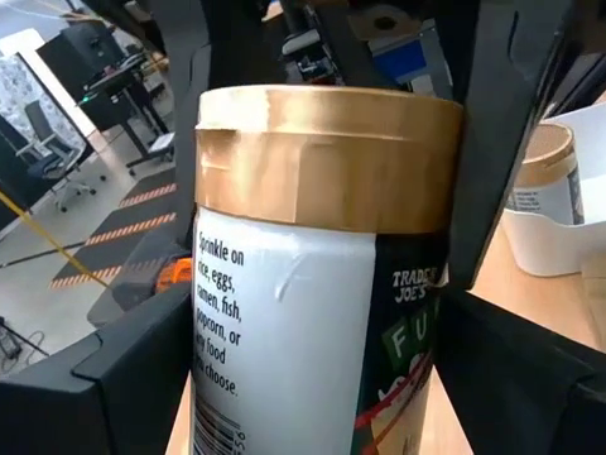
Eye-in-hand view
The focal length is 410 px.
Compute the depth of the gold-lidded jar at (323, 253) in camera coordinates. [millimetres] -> 70 millimetres
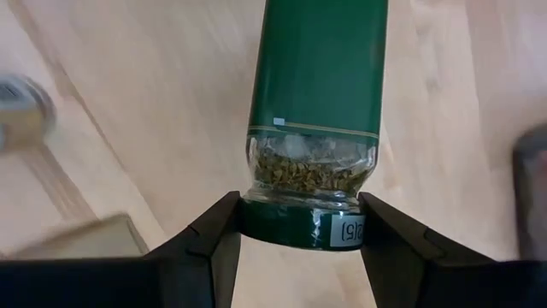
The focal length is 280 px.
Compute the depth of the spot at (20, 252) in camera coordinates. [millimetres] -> 254 millimetres
